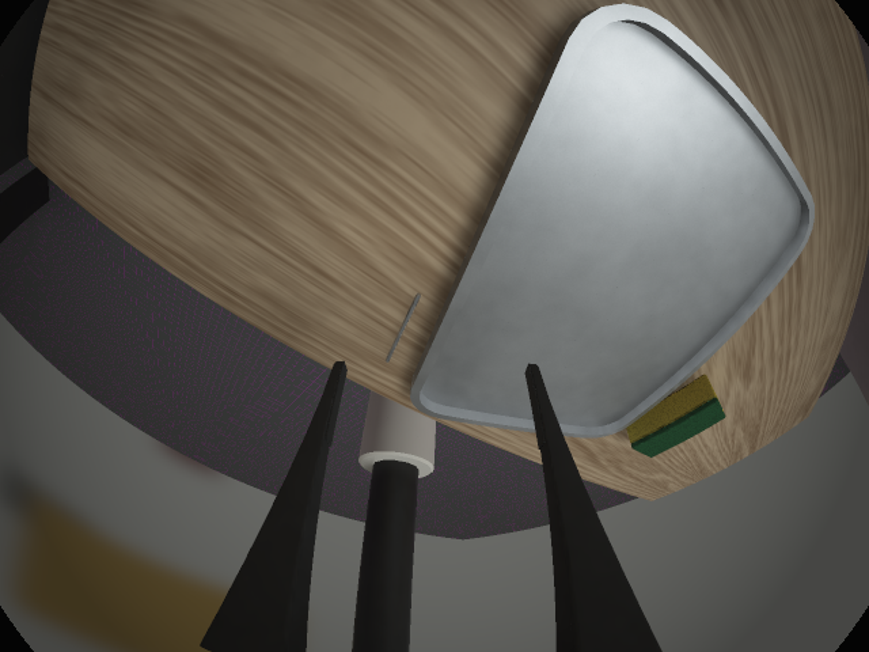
Operator question: is the driver bit on the right of the gripper?
no

Where's the sponge relative to the claw, left or right?
right

In this wrist-cam shot, is the tray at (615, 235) on the left or the right side of the fingers?
right

Camera distance of the sponge? Answer in inches.
9.8 inches

